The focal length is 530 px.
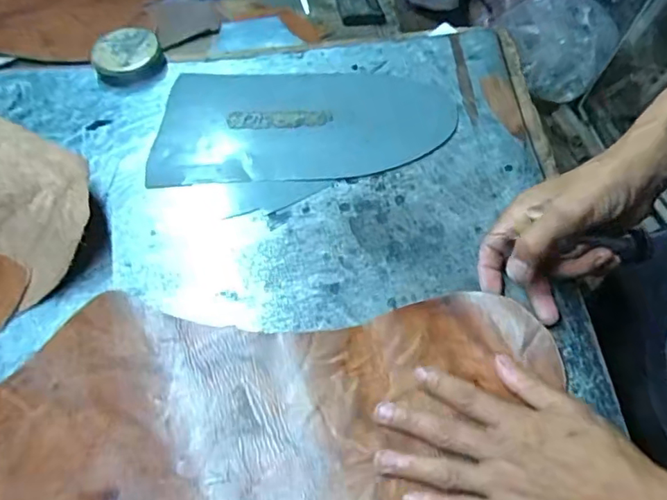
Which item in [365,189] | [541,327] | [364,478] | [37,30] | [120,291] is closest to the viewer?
[364,478]

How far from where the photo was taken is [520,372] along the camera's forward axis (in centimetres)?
37.6

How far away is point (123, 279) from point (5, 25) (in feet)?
1.472

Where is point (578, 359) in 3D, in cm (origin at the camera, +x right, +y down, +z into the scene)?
(18.4, 8.2, 39.6)

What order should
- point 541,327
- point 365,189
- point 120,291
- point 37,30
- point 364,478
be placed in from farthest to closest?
point 37,30 → point 365,189 → point 120,291 → point 541,327 → point 364,478

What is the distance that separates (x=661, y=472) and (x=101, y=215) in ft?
1.573

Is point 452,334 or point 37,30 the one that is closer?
point 452,334

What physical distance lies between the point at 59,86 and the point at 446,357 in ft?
1.707

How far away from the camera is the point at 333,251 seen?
0.464 meters

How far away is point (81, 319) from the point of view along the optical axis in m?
0.426

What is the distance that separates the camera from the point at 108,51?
1.937 feet

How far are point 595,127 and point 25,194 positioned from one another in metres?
1.731

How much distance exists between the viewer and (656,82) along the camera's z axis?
164.6 centimetres

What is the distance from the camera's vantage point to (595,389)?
384 millimetres

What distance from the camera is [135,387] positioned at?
39.4 cm

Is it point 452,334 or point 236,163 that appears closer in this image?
point 452,334

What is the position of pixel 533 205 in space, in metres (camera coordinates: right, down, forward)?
(0.152, -0.034, 0.399)

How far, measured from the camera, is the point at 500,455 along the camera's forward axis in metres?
0.340

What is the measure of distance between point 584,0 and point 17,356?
181.6cm

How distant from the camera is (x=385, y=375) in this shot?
1.292ft

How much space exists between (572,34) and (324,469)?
1.702 m

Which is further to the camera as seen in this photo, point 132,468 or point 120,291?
point 120,291

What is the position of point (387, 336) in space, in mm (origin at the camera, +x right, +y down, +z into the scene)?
(42, 68, 412)
